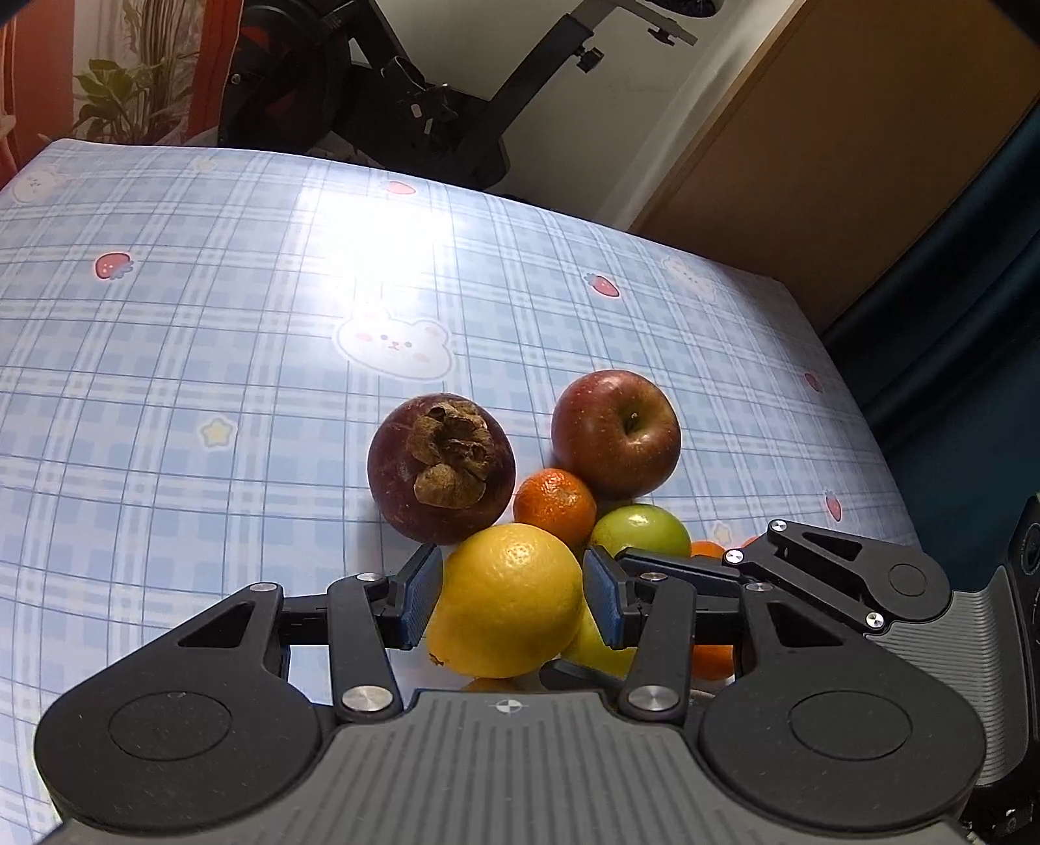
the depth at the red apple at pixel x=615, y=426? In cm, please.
I'd estimate 21.3 cm.

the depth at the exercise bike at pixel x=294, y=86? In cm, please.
I'd estimate 73.8 cm.

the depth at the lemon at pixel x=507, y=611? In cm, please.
I'd estimate 14.6 cm.

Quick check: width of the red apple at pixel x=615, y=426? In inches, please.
Maybe 2.5 in.

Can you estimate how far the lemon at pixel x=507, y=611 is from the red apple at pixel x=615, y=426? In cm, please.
About 10.1 cm apart.

